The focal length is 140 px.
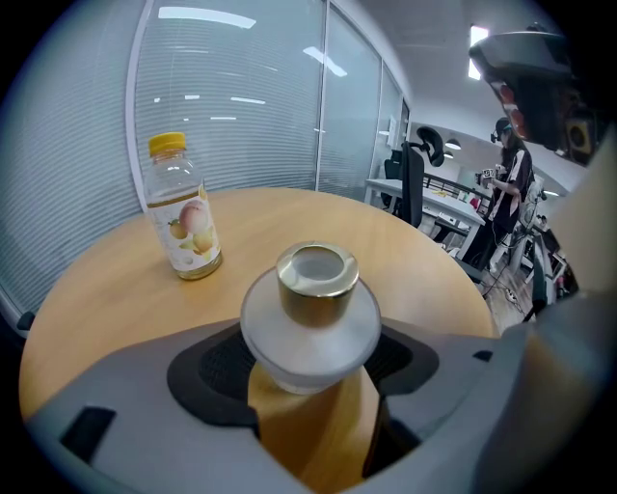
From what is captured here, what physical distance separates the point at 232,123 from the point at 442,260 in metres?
0.935

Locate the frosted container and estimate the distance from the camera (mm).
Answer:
(308, 333), 55 mm

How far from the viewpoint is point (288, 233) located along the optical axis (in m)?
0.279

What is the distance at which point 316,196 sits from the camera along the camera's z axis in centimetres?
54.3

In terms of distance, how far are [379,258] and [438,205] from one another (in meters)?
1.044

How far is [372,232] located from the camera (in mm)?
304

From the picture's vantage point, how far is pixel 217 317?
123mm

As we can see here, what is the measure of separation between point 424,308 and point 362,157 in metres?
1.794

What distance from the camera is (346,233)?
11.30 inches

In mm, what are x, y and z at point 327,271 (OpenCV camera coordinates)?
(7, 9, 54)

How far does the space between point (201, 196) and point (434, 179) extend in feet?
14.675

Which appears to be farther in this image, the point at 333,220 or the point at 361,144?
the point at 361,144

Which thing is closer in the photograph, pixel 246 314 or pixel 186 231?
pixel 246 314

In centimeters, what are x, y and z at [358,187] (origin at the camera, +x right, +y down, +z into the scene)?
(61.2, -73.8, 166.1)

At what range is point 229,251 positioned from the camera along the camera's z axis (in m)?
0.217

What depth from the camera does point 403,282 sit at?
0.177 metres

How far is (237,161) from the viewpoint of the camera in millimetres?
645

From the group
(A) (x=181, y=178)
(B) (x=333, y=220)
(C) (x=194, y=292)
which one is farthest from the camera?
(B) (x=333, y=220)
